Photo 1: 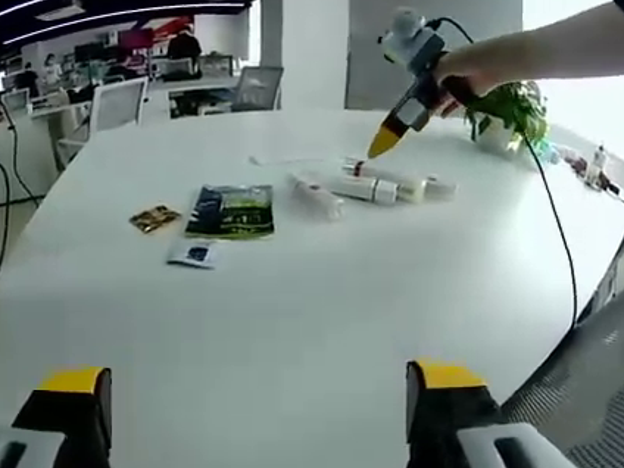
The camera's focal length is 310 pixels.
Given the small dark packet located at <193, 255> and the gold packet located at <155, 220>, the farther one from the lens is the gold packet.
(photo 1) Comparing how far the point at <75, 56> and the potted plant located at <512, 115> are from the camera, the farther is the point at <75, 56>.
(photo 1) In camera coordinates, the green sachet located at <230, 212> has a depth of 43.6 cm.
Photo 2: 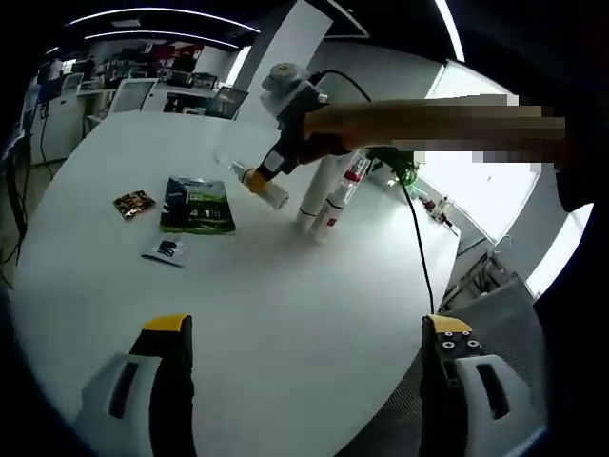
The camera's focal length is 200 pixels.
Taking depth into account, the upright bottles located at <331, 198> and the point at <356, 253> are 13.5 cm apart.
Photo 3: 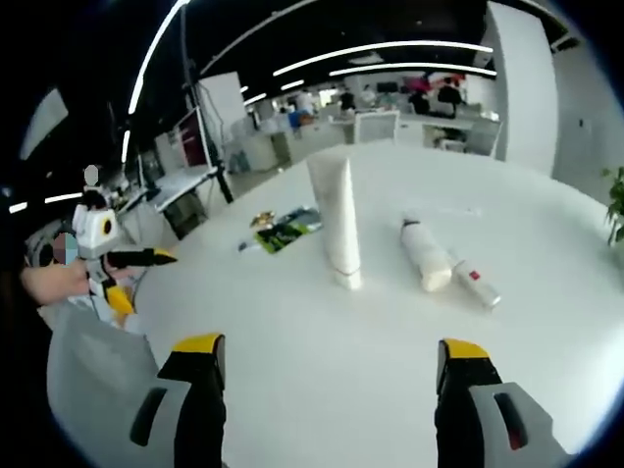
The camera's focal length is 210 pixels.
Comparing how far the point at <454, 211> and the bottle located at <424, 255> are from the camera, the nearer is the bottle located at <424, 255>.
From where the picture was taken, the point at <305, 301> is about 28.6 cm away.
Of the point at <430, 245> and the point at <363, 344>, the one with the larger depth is the point at <430, 245>.
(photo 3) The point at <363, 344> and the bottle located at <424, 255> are 14.5 cm apart.
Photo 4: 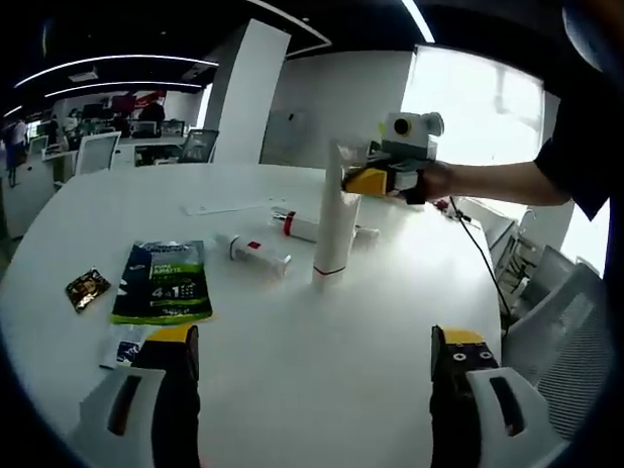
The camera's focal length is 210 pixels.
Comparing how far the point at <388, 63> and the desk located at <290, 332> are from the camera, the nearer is the desk located at <290, 332>.
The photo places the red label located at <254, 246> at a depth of 28.1 cm.
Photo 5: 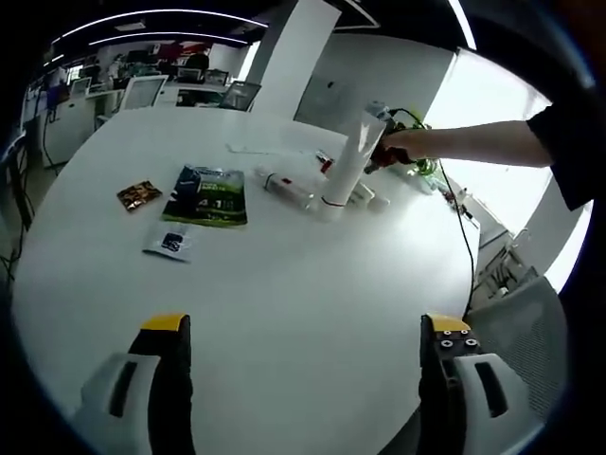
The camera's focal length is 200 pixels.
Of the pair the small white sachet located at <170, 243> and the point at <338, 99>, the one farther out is the point at <338, 99>.
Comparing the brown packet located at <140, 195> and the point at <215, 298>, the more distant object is the brown packet located at <140, 195>.
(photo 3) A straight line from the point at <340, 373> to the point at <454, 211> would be 39.9 cm long.
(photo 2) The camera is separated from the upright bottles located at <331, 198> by 31.7 cm.
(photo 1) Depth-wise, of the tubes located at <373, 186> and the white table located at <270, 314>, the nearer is the white table.
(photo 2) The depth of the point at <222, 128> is 72.1 cm.
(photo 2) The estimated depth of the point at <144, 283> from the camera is 16.0 cm.
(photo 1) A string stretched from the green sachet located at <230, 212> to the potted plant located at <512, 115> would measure 98.1 cm.
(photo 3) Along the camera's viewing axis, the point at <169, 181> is 82.8 cm out.
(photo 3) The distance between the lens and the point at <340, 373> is 18.9 cm.
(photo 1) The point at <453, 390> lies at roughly 8.6 cm from the camera.
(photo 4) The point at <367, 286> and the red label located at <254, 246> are 17.1 cm apart.
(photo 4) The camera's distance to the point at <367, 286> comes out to 29.9 cm.
